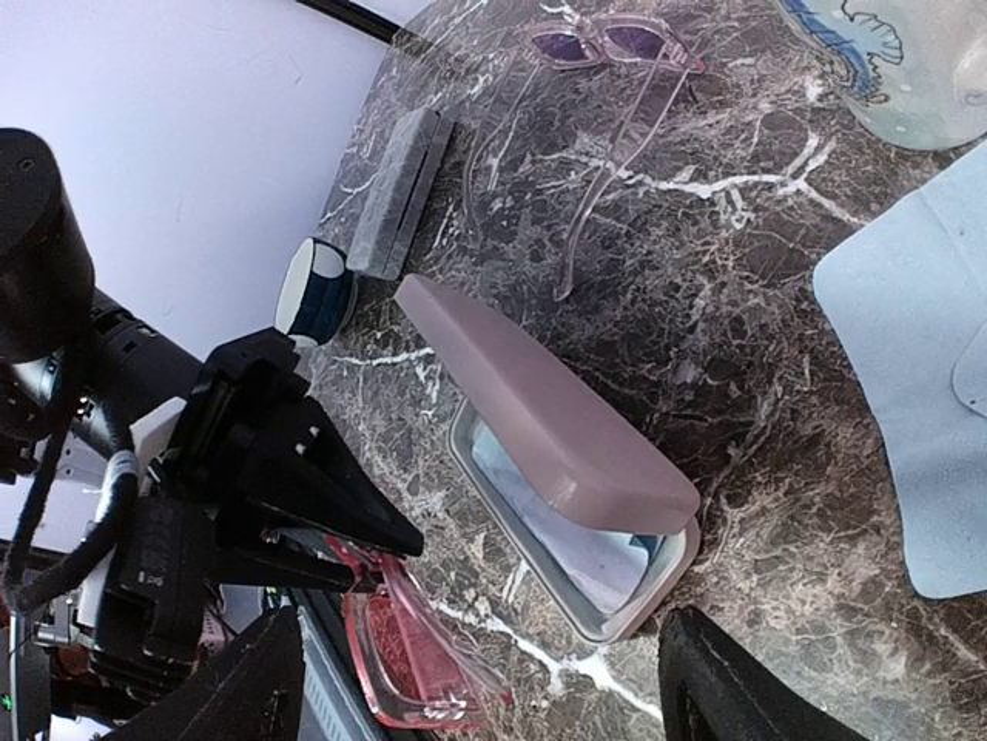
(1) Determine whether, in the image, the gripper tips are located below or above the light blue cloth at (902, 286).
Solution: Below.
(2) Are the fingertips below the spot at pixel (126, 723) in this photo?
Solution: No.
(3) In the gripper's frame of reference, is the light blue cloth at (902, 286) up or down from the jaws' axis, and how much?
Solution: Up by 0.054 metres.
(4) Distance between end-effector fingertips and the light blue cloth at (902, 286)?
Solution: About 0.168 metres.
